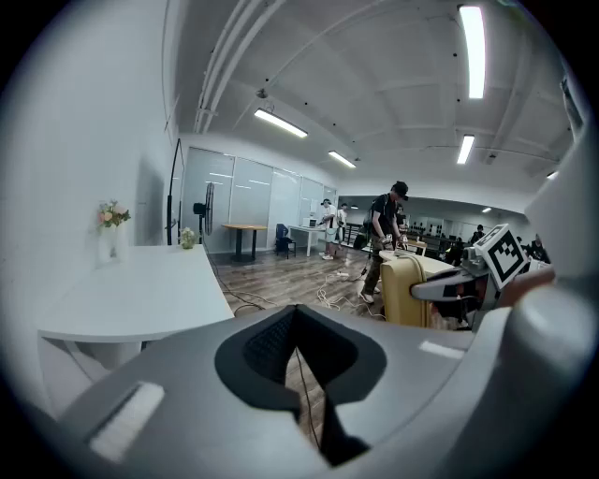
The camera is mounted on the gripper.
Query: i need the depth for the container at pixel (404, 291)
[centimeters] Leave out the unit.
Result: 20.2
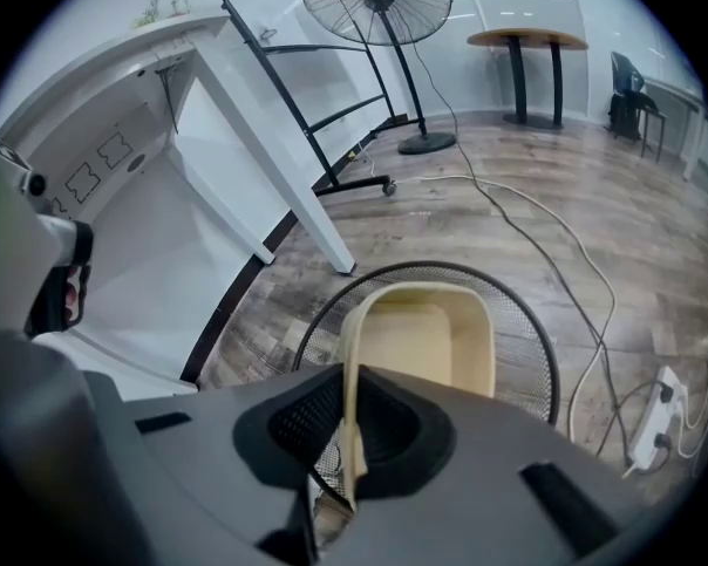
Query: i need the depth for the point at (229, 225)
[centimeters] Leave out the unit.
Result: 64.3
